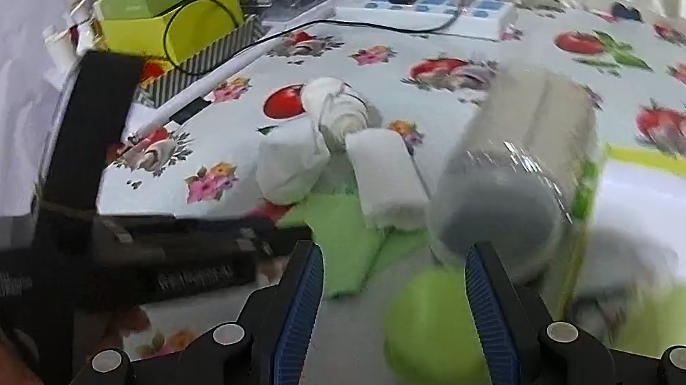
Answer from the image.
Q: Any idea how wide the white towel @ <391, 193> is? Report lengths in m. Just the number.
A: 0.042
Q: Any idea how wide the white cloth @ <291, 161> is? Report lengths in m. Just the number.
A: 0.058
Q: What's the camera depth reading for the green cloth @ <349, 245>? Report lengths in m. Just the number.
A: 0.270
